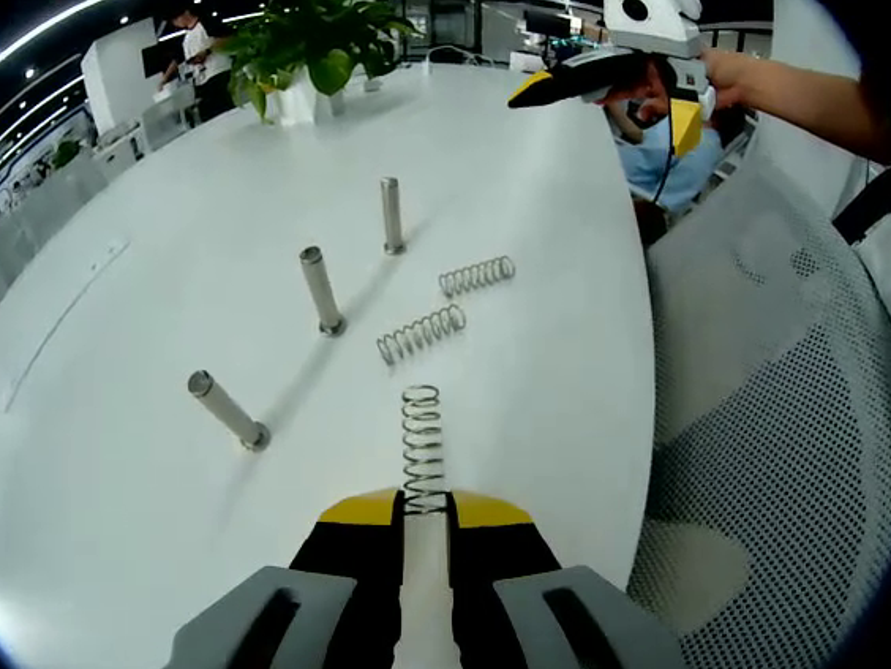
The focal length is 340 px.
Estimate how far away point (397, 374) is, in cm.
18.4
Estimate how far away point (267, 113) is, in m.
0.498
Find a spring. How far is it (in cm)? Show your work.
Pixel: (446, 321)
Opposite edges: (380, 353), (464, 311)
Size in the image = √((464 - 380)² + (353 - 311)²) = 94 px
Real size ≈ 6.0 cm
Depth = focal length · real size / size in the image = 340 · 6.0 / 94 = 21.7 cm
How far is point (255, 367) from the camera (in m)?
0.187
